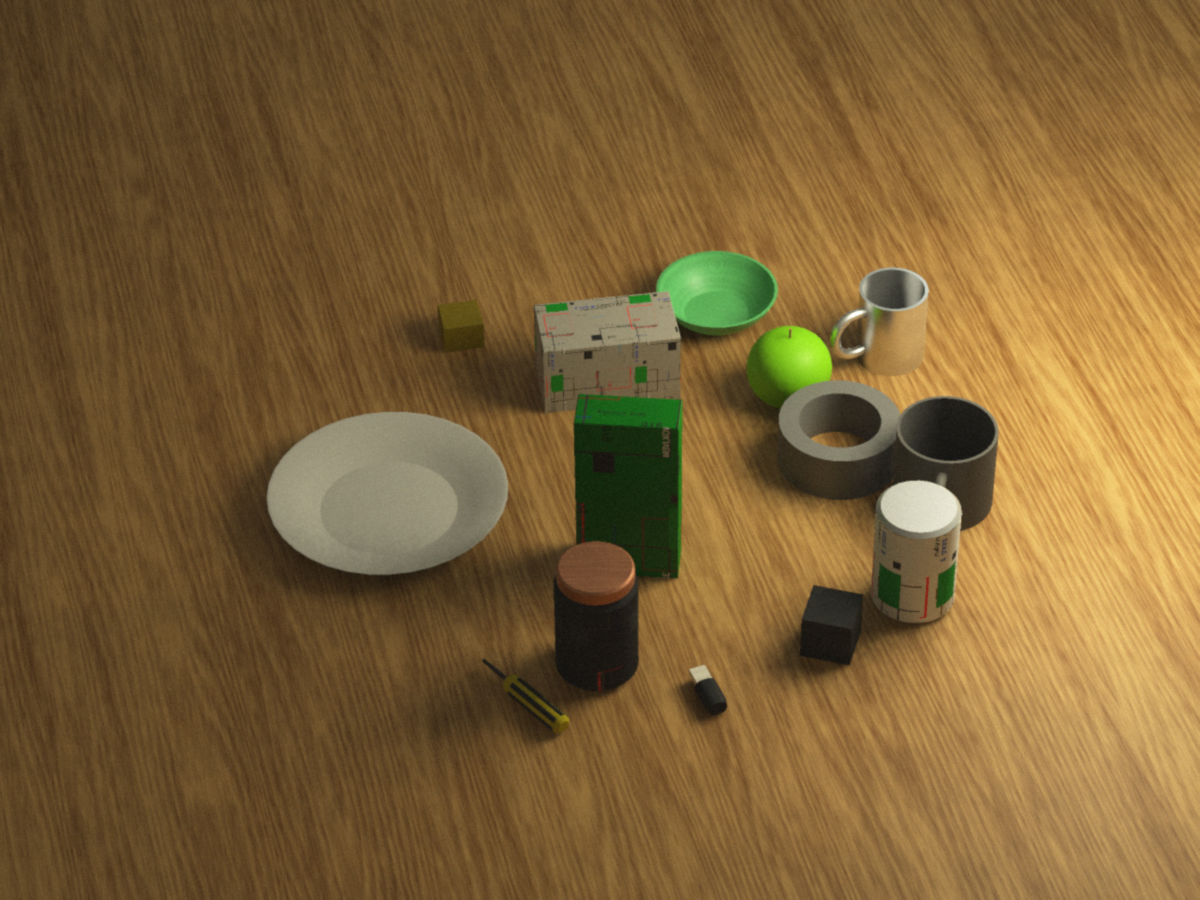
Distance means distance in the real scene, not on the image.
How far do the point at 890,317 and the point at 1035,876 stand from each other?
63.8 centimetres

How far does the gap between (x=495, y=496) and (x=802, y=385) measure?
310 mm

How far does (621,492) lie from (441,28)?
887 mm

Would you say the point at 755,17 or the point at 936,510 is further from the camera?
the point at 755,17

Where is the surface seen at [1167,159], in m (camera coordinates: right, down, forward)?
(0.585, -0.299, 3.449)

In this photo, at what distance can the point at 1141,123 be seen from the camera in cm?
349.6

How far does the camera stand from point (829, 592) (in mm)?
2915

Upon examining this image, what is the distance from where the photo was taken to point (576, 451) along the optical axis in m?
2.904

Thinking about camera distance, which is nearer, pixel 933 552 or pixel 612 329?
pixel 933 552

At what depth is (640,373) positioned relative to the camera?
3.148m

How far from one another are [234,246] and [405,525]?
0.458 m

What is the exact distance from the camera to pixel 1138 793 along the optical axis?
2795mm

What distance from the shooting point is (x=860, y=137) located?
11.430 ft

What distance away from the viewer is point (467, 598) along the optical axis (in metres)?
2.979

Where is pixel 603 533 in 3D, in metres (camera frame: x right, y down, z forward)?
(0.003, 0.074, 2.966)

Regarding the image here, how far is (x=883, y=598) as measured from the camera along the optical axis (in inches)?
115.79

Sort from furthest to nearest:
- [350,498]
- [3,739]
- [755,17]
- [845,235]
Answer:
[755,17]
[845,235]
[350,498]
[3,739]

